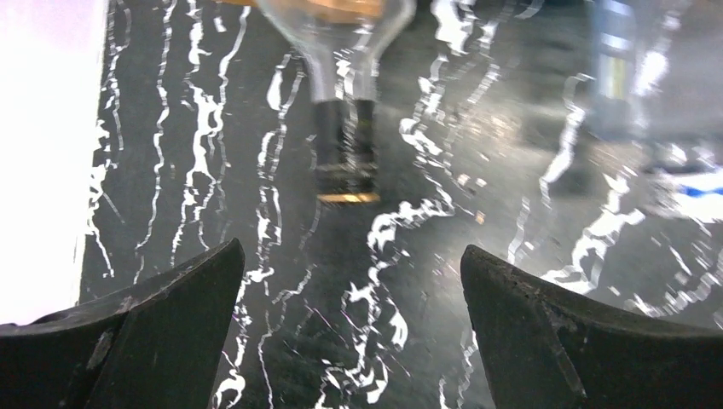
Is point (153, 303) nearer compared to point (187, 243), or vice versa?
point (153, 303)

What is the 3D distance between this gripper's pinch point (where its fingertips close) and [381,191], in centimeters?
11.7

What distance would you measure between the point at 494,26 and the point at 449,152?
0.270ft

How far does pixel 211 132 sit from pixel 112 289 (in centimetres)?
17.0

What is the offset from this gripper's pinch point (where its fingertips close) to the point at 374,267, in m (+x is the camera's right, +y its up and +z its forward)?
(0.017, -0.025, 0.119)

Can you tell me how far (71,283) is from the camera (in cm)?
32.8

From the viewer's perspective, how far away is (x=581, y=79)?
0.23 m

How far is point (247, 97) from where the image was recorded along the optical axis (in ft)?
0.88

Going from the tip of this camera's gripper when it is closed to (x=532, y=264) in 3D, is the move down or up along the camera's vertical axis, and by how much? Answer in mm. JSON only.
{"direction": "down", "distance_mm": 20}

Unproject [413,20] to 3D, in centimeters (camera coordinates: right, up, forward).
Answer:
(3.8, 12.3, 24.0)

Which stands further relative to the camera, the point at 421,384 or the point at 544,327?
the point at 421,384

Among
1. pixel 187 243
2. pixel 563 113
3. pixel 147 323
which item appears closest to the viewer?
pixel 147 323

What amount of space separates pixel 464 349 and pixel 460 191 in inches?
4.51

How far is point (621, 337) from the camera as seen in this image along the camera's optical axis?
0.198ft

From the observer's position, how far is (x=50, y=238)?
325mm

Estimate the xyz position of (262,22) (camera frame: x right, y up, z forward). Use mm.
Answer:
(-66, 131, 259)

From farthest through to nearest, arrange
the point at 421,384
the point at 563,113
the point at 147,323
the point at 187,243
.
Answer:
the point at 187,243, the point at 421,384, the point at 563,113, the point at 147,323

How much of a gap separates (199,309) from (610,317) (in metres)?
0.11

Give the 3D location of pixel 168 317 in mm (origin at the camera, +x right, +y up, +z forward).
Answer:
(-47, -27, 92)

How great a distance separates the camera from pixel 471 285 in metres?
0.14

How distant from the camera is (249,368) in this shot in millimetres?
303

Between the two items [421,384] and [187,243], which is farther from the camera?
[187,243]

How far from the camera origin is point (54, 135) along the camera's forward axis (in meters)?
0.31

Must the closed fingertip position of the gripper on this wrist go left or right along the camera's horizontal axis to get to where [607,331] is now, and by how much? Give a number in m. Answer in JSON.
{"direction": "right", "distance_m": 0.047}

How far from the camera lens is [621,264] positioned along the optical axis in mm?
235

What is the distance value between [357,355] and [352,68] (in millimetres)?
213

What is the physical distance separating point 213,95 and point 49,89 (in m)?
0.15
